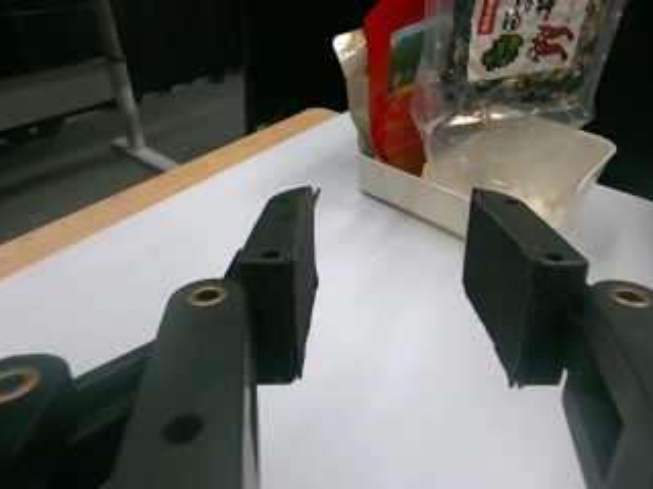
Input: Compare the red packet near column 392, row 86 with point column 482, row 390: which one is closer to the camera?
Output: Point column 482, row 390.
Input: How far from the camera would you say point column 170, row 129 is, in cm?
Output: Approximately 211.3 cm.
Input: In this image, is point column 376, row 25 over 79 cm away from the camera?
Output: No.
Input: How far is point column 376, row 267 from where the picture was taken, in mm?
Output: Approximately 399 mm.
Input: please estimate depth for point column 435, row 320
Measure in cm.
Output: Approximately 35.0 cm.
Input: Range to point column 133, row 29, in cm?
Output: Approximately 217.3 cm.
